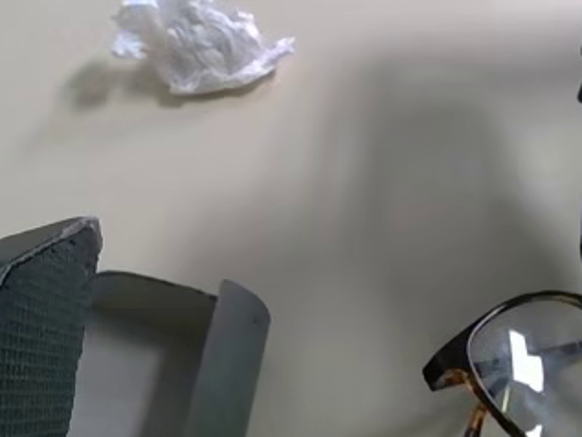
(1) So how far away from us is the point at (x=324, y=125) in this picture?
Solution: Roughly 33.5 centimeters.
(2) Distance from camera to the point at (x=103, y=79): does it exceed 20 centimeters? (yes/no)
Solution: yes
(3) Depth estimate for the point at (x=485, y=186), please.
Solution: Estimated at 30.5 centimeters.
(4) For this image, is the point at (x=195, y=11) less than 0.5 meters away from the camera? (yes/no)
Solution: yes
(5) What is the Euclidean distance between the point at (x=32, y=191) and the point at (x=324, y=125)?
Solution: Somewhere around 13.1 centimeters.
